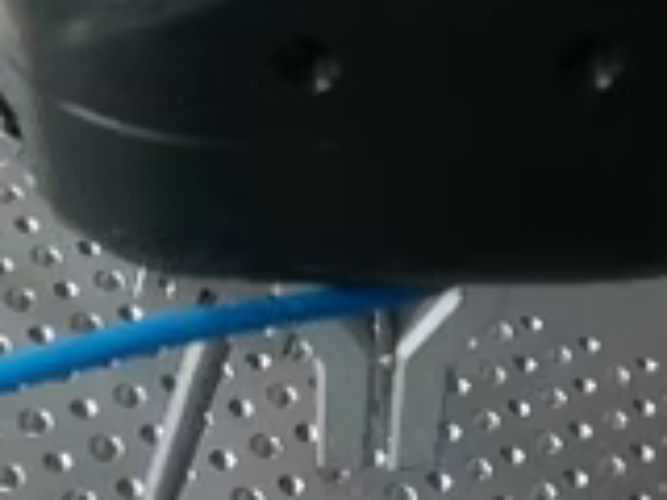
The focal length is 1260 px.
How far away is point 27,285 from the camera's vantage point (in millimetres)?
366

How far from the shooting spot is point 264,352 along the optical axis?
373mm

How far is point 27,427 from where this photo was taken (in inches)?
13.19

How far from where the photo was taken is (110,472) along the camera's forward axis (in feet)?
1.064

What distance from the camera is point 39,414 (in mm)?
334

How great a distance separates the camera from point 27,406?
13.10 inches

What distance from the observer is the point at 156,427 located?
34.1 centimetres

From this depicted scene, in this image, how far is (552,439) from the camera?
38.3cm

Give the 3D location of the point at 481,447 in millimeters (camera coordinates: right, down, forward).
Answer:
(44, 58, 370)

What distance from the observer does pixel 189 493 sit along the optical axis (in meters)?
0.327
